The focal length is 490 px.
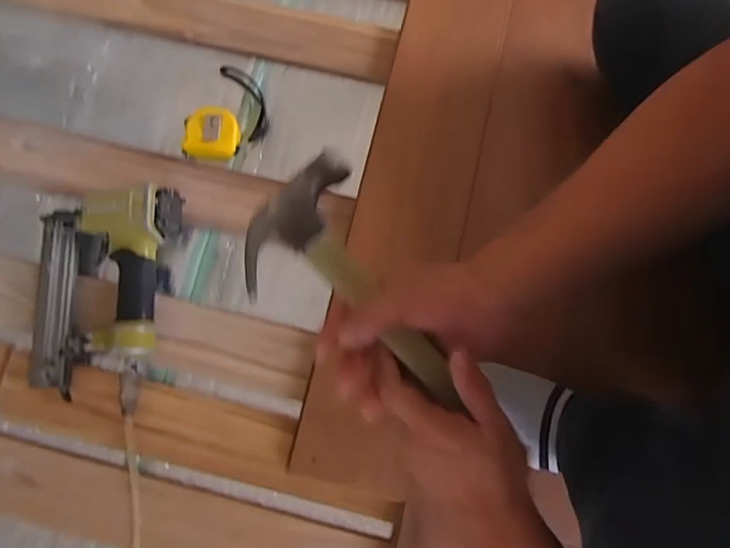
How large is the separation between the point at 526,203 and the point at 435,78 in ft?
0.662

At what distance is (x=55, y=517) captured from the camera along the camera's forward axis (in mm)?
561

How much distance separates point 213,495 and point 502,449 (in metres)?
0.377

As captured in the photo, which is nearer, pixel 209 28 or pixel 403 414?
pixel 403 414

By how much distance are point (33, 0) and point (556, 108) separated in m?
0.735

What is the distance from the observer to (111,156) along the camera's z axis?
0.640 m

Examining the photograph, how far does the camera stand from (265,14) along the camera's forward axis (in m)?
0.685

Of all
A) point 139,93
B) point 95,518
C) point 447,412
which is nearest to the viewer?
point 447,412

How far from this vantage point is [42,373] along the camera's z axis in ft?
1.841

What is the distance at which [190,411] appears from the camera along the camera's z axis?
22.93 inches

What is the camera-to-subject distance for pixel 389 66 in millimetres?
675

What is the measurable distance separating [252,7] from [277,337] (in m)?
0.464

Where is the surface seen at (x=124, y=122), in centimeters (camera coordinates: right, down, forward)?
(-32.0, -20.1, 65.0)

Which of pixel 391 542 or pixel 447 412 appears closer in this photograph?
pixel 447 412

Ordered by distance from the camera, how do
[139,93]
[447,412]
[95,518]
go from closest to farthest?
1. [447,412]
2. [95,518]
3. [139,93]

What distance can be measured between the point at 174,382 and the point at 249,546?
0.206m

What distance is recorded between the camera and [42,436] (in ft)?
1.906

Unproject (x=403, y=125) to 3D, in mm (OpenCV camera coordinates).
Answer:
(50, -196, 647)

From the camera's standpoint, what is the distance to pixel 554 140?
634 mm

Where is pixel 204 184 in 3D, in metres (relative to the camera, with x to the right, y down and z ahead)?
(-0.208, -0.116, 0.634)

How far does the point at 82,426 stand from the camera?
581 mm

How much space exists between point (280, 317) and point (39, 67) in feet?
1.557
